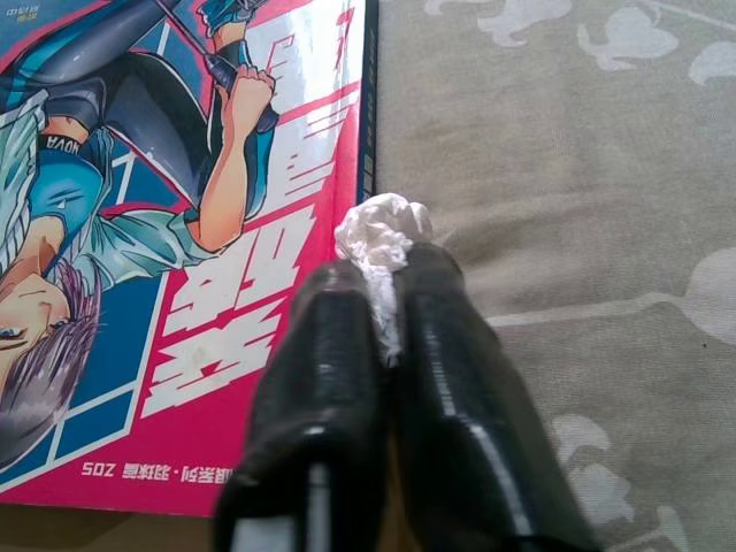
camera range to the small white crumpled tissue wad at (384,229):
0.115 m
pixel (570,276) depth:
0.107 m
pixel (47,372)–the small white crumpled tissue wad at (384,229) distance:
0.093 m
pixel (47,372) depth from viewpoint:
0.118 m
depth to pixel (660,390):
0.095 m
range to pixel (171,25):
0.160 m
